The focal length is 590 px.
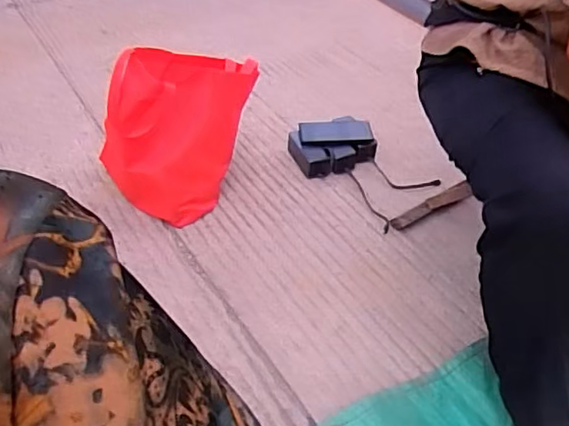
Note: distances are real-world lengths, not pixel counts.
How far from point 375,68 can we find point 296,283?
3.093 ft

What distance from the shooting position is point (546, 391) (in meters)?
0.72

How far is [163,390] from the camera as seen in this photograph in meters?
0.20

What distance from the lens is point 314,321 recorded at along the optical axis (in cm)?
104.8

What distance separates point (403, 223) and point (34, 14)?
1589 millimetres

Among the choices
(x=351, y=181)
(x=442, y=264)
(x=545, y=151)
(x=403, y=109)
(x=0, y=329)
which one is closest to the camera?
(x=0, y=329)

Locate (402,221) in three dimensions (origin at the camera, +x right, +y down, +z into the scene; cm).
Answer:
(24.7, 1.7, 125.4)

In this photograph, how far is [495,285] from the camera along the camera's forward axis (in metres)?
0.73

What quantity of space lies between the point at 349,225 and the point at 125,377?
43.16 inches

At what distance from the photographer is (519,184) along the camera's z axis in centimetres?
68.9

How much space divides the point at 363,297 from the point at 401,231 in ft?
0.66

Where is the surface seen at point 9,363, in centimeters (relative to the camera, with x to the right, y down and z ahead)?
(-7.4, 4.0, 15.5)

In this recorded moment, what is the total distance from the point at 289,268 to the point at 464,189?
0.44 m

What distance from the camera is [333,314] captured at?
3.493 feet

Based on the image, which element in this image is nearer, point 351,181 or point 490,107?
point 490,107

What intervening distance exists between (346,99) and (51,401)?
1.56 metres

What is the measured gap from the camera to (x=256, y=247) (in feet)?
3.87

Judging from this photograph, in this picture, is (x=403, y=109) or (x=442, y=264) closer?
(x=442, y=264)

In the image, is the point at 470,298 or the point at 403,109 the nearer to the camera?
the point at 470,298

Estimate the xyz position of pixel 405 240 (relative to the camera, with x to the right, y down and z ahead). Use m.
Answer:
(0.247, 0.056, 1.223)

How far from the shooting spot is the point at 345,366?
98.3 centimetres

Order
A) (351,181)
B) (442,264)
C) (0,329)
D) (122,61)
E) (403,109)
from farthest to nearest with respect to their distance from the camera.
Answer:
(403,109)
(351,181)
(442,264)
(122,61)
(0,329)

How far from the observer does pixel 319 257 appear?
1181 mm
